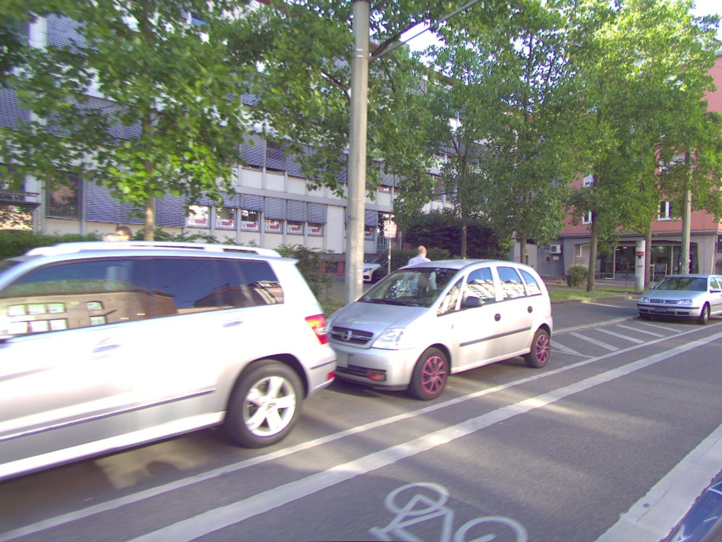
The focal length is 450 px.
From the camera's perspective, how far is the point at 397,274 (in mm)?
6728

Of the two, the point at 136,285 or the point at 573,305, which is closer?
the point at 136,285

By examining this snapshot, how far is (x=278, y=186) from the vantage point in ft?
85.3

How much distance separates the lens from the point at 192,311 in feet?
11.2

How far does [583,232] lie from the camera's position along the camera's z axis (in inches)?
1470

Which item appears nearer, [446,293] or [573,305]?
[446,293]

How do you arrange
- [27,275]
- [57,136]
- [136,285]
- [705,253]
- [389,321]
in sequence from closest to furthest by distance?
1. [27,275]
2. [136,285]
3. [389,321]
4. [57,136]
5. [705,253]

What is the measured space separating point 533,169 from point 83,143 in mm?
12713

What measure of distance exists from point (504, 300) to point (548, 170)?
1021 centimetres

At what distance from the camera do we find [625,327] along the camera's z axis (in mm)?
11306

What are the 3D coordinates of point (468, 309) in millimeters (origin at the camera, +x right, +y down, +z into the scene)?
(1352, 461, 5621)

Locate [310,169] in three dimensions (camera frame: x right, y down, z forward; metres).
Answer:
(-1.08, -2.10, 9.62)

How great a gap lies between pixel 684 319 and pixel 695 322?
34.0 inches

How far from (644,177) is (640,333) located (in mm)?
16009

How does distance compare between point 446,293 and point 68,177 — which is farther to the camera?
point 68,177

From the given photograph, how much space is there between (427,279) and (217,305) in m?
4.28

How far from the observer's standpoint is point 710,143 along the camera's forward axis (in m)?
22.9

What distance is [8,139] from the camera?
7808 mm

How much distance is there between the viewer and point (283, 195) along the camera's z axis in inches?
1021

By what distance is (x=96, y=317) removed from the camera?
9.80ft

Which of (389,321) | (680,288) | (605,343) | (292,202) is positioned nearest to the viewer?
(389,321)

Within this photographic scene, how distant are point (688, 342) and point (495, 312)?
5769 mm

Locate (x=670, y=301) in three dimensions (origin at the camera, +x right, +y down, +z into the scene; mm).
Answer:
(9034, 865, 13045)
